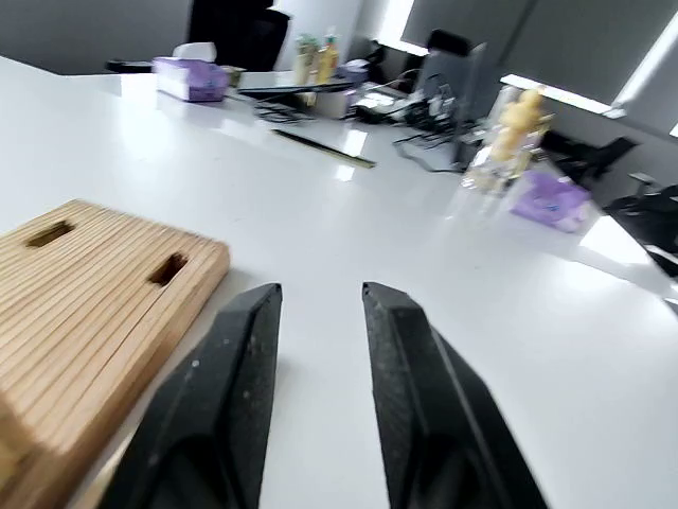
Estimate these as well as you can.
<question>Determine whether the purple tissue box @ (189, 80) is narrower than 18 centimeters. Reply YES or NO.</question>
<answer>YES</answer>
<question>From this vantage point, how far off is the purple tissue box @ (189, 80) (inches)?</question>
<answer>25.6 inches, roughly.</answer>
